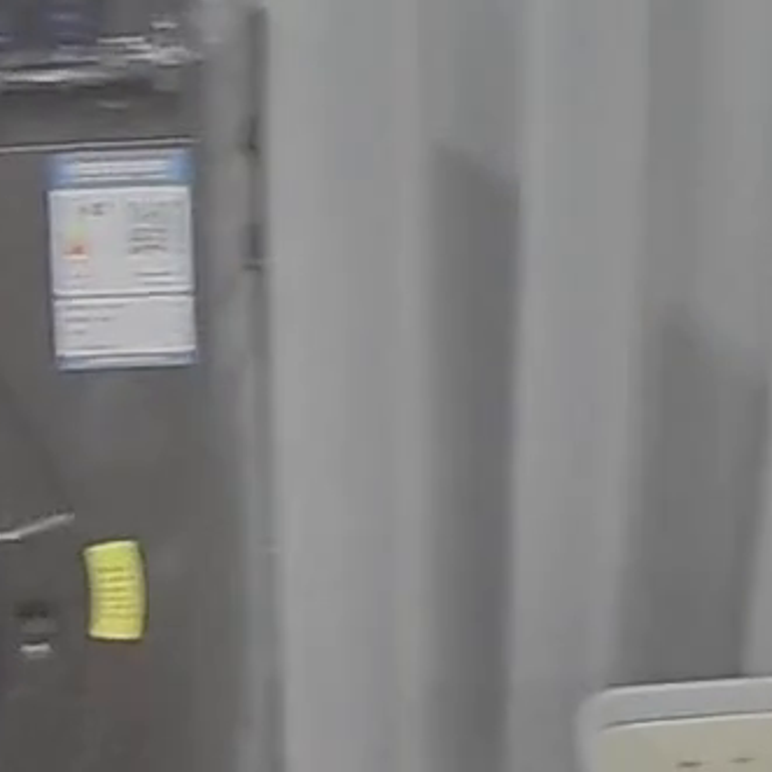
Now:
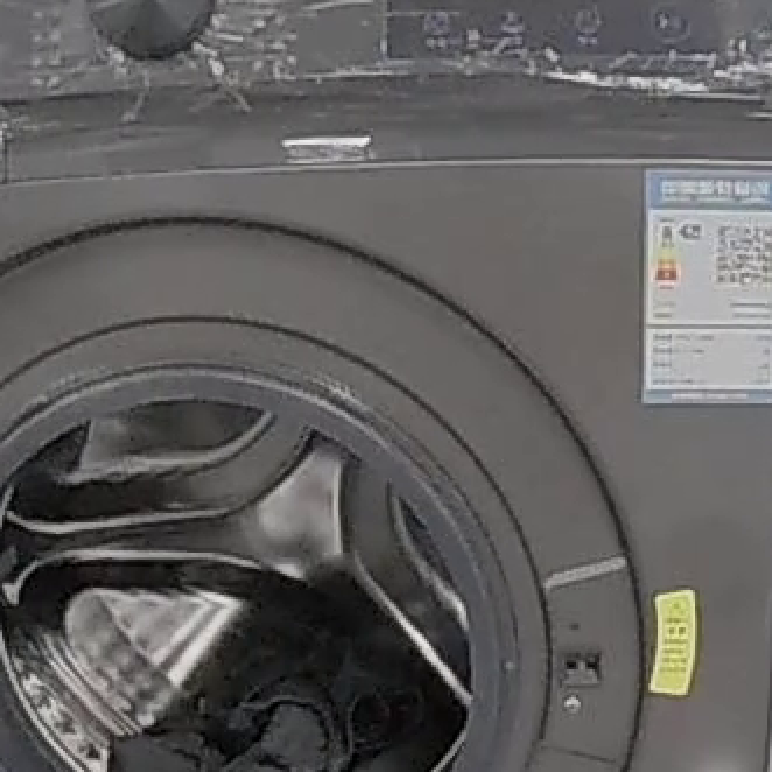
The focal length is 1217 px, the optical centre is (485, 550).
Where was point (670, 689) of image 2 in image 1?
[118, 635]
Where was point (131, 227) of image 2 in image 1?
out of view
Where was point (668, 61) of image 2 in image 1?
[61, 55]
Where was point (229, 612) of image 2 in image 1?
out of view
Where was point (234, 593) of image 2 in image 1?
out of view
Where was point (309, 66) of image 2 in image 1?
out of view
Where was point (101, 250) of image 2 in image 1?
out of view
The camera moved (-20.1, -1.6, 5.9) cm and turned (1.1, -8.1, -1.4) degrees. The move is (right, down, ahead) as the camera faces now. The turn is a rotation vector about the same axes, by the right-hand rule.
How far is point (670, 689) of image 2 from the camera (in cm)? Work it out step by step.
Match in image 1: (118, 635)
Lens distortion: too large to triangulate
Estimated depth ≈ 60.9 cm
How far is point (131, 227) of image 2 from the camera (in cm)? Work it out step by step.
Match in image 1: out of view, so can't triangulate
Estimated depth ≈ 55.7 cm
